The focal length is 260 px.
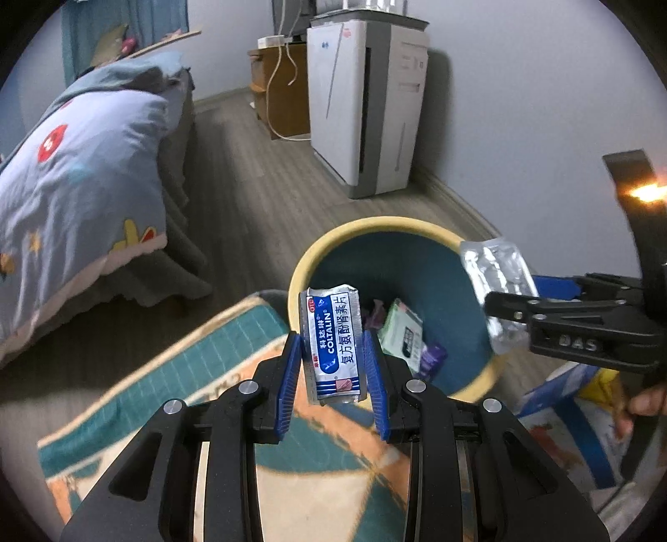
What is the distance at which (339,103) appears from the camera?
62.6 centimetres

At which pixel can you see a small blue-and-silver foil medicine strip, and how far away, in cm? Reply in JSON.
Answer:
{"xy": [335, 348], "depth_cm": 11.9}

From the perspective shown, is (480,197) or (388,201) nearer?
(480,197)

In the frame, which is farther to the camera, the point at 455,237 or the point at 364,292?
the point at 364,292

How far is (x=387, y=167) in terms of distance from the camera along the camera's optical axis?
76.2cm

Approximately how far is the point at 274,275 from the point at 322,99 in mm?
599

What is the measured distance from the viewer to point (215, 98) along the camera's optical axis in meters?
2.056

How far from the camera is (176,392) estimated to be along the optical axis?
22.0 centimetres

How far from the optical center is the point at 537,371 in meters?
0.439

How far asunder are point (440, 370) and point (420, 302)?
0.124m

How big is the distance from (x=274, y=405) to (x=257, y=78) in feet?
4.839

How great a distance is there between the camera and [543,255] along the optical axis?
488 millimetres

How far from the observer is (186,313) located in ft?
1.774

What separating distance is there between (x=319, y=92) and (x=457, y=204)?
0.584m

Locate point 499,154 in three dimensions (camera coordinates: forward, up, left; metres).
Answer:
(0.511, 0.317, -0.432)

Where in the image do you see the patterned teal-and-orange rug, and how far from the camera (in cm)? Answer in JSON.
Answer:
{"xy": [234, 355], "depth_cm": 25.0}

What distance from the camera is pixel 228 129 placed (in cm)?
132.4

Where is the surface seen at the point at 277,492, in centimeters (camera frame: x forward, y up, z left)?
(16.8, -19.8, 5.2)

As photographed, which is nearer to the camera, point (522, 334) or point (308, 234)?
point (522, 334)
